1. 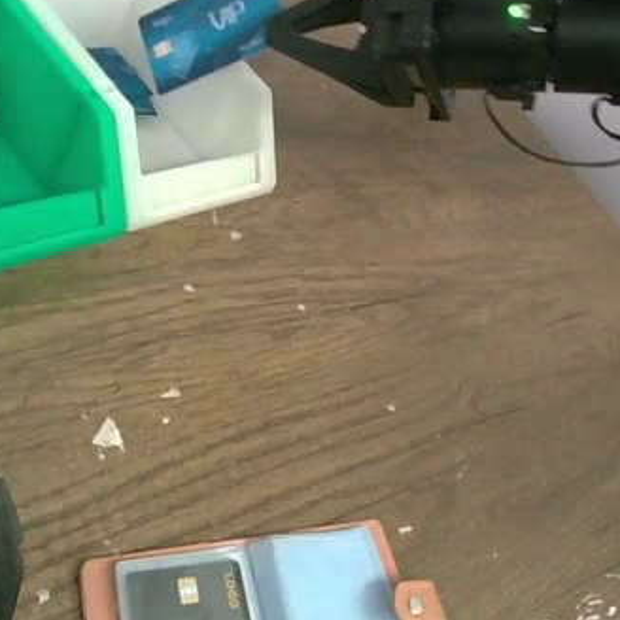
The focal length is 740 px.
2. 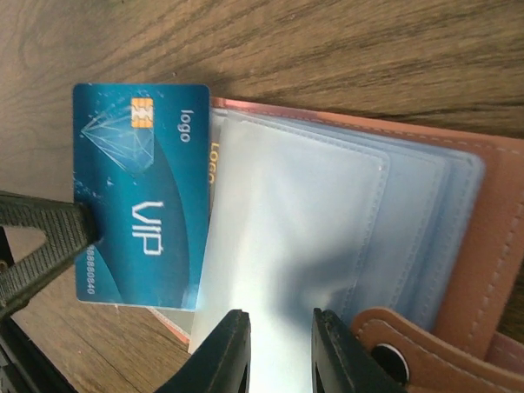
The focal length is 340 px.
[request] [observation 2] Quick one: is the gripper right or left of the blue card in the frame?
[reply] right
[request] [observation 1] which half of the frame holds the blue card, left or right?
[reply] left
